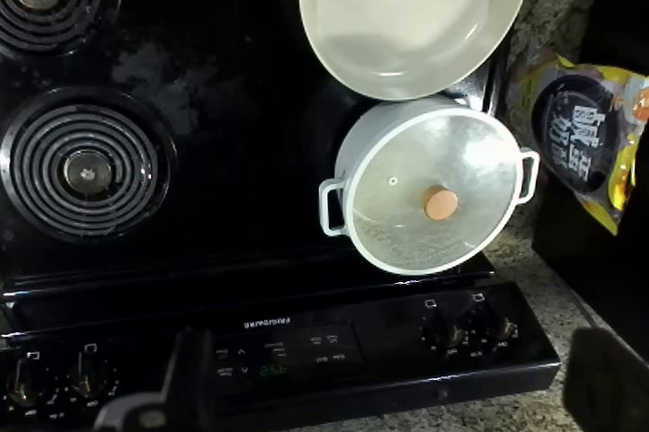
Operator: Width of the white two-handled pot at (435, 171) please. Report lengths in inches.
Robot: 9.5 inches
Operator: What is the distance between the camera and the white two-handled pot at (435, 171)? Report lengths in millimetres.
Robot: 863 millimetres
